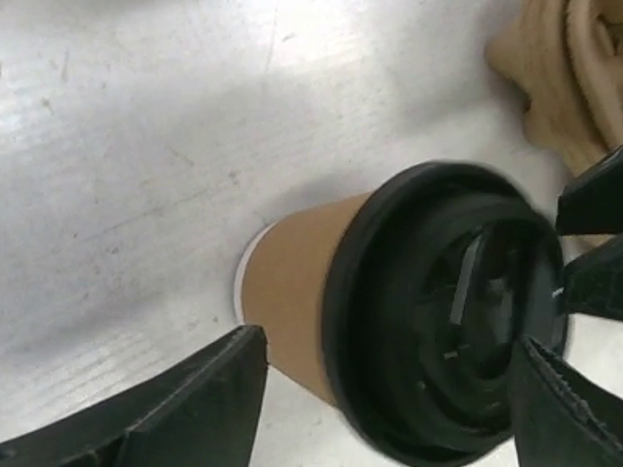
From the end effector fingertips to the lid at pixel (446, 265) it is 0.03 metres.
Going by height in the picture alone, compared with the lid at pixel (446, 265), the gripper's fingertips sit lower.
